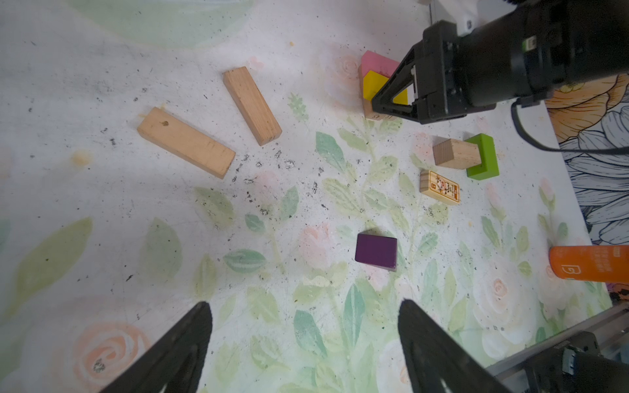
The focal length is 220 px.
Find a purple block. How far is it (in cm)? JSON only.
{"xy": [375, 251], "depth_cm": 23.8}
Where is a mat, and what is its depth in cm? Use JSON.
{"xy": [102, 238], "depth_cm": 16.8}
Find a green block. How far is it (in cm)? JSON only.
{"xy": [484, 156], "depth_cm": 33.6}
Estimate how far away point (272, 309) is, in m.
0.202
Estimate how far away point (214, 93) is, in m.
0.227
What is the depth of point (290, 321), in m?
0.206
